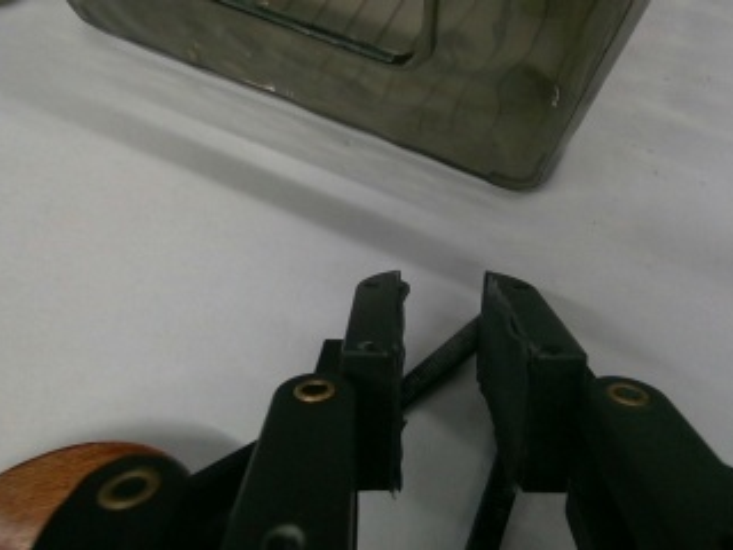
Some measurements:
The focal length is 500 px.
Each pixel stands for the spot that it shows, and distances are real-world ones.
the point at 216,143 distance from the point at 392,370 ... 9.6 centimeters
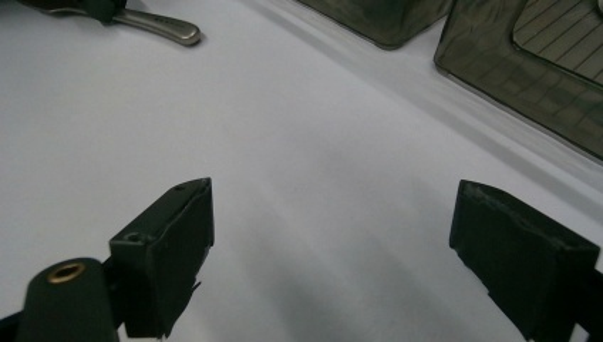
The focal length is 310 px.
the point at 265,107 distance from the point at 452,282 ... 12.8 centimeters
